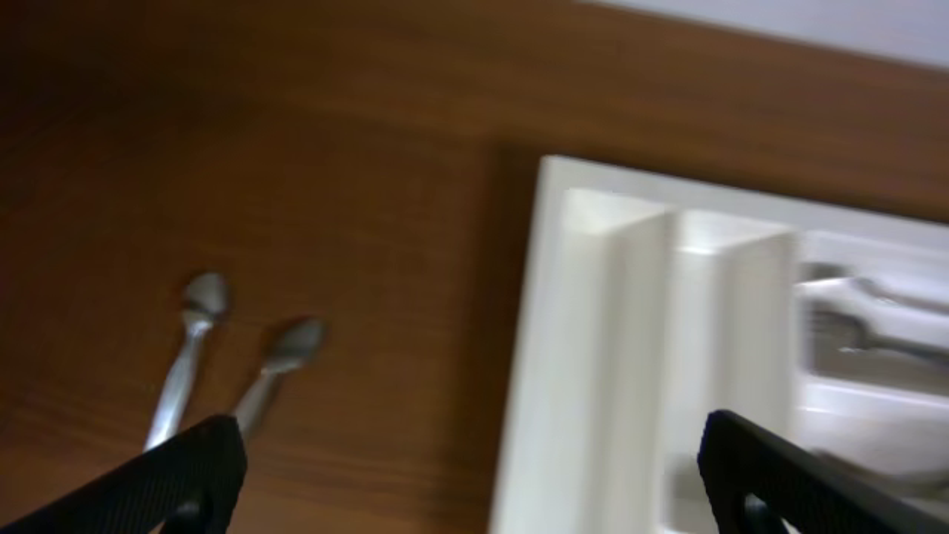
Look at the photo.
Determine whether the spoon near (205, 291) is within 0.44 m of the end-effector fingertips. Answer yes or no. Yes.
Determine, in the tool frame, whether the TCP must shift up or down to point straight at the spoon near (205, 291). Down.
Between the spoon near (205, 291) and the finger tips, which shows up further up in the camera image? The spoon near (205, 291).
